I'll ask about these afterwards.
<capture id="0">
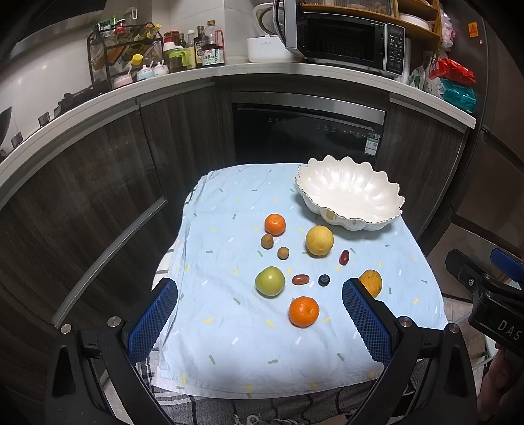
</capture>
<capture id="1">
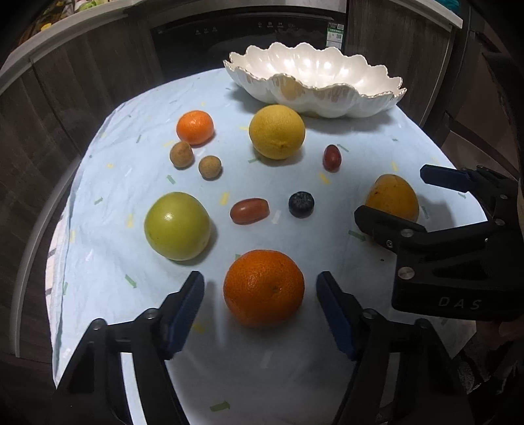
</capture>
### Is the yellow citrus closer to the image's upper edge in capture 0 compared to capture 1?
no

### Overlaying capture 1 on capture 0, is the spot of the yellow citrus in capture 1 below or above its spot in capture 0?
above

